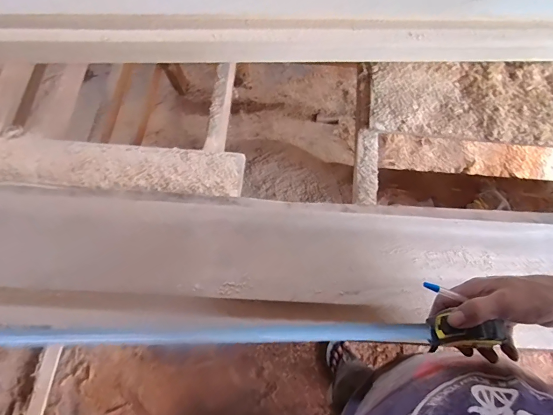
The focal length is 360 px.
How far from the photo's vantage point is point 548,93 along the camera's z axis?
695mm

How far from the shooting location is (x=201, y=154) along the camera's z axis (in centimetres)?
69.3

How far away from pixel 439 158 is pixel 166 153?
46.80 inches

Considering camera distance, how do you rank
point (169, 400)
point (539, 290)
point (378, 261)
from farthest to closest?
1. point (169, 400)
2. point (378, 261)
3. point (539, 290)

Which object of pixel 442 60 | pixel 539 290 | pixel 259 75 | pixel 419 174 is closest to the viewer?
pixel 539 290

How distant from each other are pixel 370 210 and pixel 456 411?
353 mm

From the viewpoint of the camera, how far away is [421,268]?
1.616 ft

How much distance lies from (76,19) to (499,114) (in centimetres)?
88.0

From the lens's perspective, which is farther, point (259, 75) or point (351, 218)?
point (259, 75)

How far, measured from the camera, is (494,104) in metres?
0.69

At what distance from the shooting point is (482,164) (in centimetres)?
145.3

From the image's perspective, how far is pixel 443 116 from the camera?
2.309 ft

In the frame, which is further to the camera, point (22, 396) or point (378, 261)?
point (22, 396)

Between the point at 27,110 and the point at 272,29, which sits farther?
the point at 27,110

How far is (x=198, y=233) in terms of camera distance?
0.54 metres

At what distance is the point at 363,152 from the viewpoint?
0.70 metres

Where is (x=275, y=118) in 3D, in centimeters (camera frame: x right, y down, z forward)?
(0.2, -38.8, 160.5)

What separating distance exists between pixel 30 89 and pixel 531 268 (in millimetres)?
941

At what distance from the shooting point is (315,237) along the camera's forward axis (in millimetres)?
526

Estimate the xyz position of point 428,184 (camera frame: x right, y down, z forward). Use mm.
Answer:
(422, -63, 969)

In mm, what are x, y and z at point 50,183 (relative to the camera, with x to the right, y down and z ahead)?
(-389, -41, 677)

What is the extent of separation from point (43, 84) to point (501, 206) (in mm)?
1080

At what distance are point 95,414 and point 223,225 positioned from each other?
1176 millimetres
